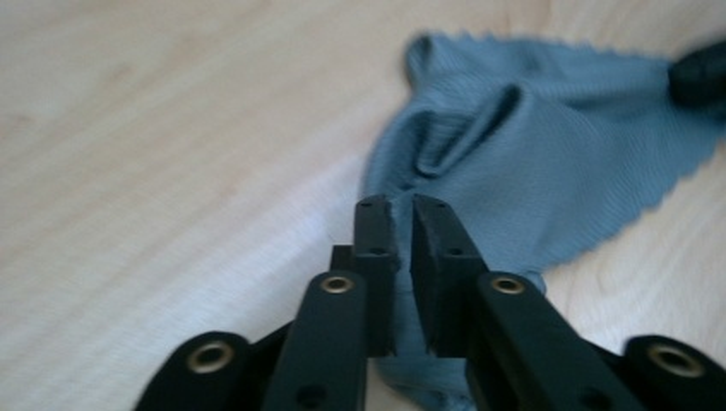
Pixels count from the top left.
1. With the point at column 202, row 228 as zero, what's the depth of the point at column 291, row 113?
roughly 1.1 inches
2. How far does the camera sit from the fabric @ column 531, row 163?
roughly 5.7 inches
3. What distance is the point at column 644, row 235 from the camera at?
roughly 6.0 inches
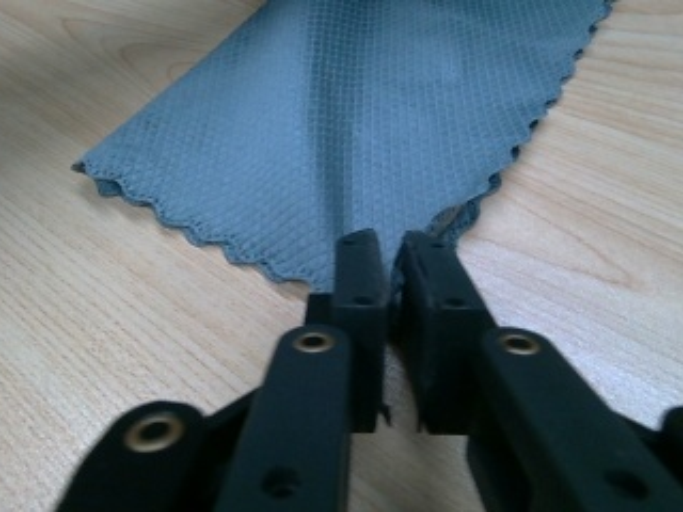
4. How far does the camera sit from the point at column 101, row 331?
roughly 4.8 inches
5. What distance is the cloth @ column 359, row 118 from the camera at?
roughly 5.9 inches
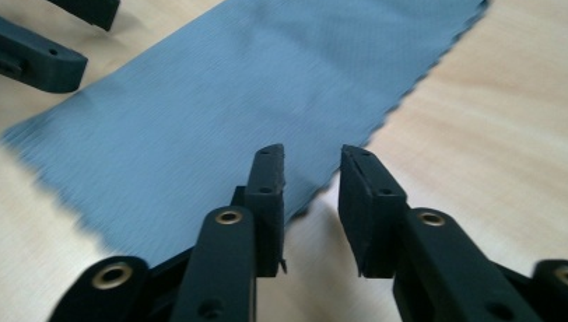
6. How far does the camera sit from the point at column 218, row 270?
roughly 2.2 inches
7. What distance is the point at column 315, row 270 from the camera at?
roughly 4.2 inches
